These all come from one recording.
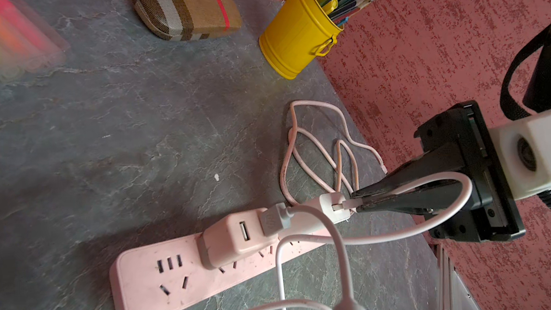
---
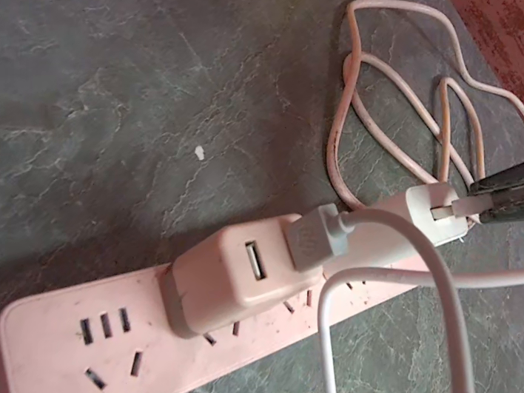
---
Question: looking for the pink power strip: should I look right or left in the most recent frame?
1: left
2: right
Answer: 1

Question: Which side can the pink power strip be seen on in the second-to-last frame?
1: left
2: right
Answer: 1

